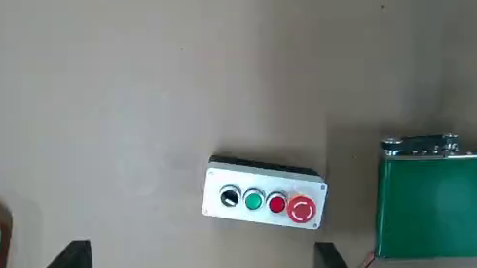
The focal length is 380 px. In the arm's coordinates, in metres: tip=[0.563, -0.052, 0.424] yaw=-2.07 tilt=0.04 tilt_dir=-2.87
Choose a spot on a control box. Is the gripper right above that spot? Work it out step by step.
Control box: at (264, 196)
Spot straight below the gripper: (217, 115)
Error right in the picture ≈ 0.066 m
Error up in the picture ≈ -0.106 m
Picture right, in the arm's axes = (cos(yaw), sin(yaw)) = (cos(-2.07), sin(-2.07)) = (-0.479, -0.878)
Picture up, in the arm's axes = (-sin(yaw), cos(yaw)) = (0.878, -0.479)
Move = error right × picture right + error up × picture up = 0.066 × (-0.479, -0.878) + (-0.106) × (0.878, -0.479) = (-0.125, -0.007) m
Target = tip + move = (0.563, -0.052) + (-0.125, -0.007) = (0.438, -0.059) m
Length of the move = √((-0.125)² + (-0.007)²) = 0.125 m
Lined up (within 0.02 m)? 0.125 ≥ 0.02, so no
